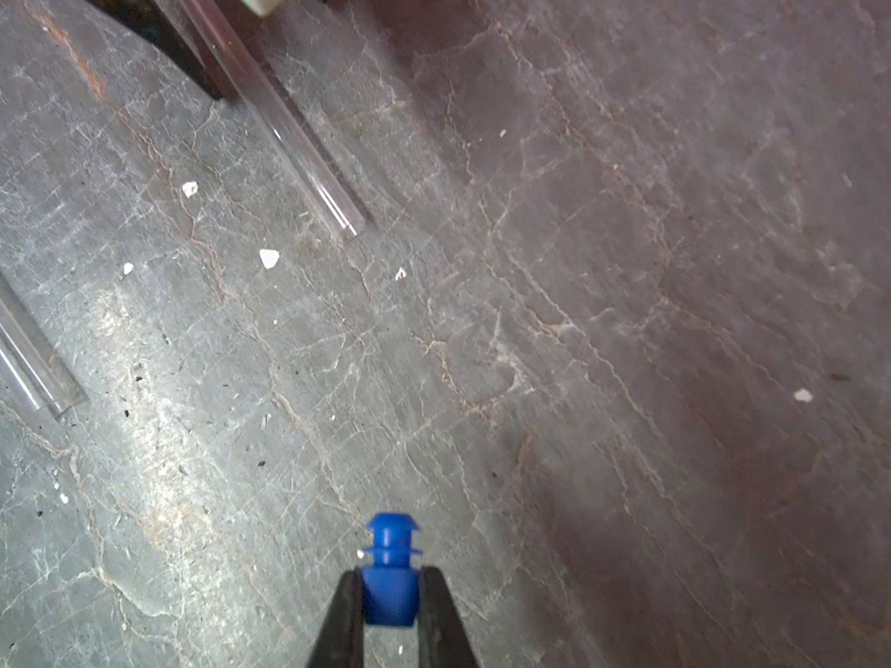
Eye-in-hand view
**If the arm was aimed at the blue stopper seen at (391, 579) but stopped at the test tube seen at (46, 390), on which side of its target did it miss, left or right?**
Left

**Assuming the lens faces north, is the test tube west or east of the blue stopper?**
West

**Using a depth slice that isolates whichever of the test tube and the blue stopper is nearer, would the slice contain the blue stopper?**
Yes

